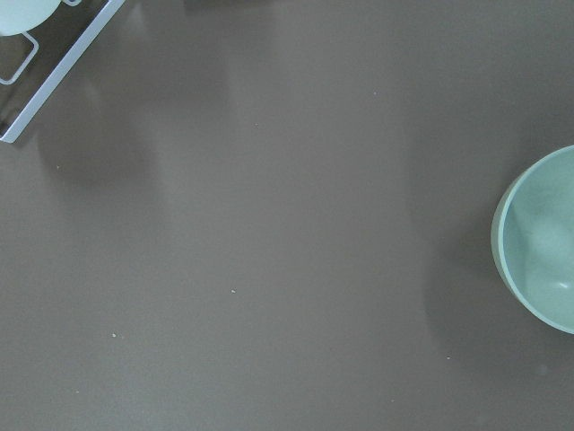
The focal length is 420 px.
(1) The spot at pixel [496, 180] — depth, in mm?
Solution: 347 millimeters
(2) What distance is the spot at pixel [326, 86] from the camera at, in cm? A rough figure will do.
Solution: 35 centimeters
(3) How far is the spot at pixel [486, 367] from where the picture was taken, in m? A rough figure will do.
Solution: 0.35 meters
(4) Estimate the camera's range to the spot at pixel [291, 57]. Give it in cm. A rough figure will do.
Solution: 35 centimeters
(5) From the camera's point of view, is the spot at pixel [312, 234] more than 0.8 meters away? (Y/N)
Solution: N
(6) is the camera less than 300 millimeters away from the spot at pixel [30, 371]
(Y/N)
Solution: N
